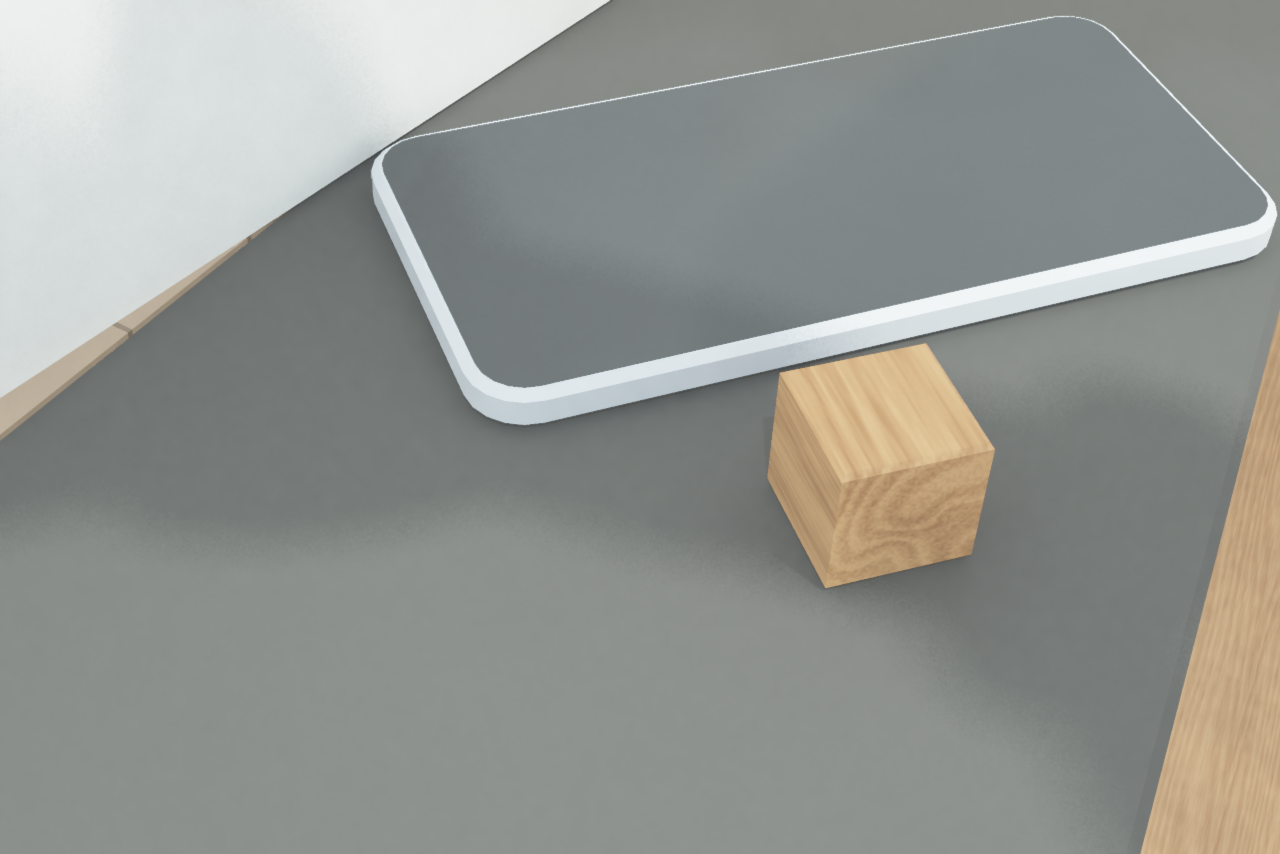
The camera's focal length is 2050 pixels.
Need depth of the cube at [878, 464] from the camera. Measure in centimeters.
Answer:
~30.3 cm
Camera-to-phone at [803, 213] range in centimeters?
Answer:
~37.3 cm
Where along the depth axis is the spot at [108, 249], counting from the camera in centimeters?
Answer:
~34.5 cm
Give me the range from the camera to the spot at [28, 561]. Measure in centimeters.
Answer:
~31.6 cm
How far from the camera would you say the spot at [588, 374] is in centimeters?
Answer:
~33.9 cm
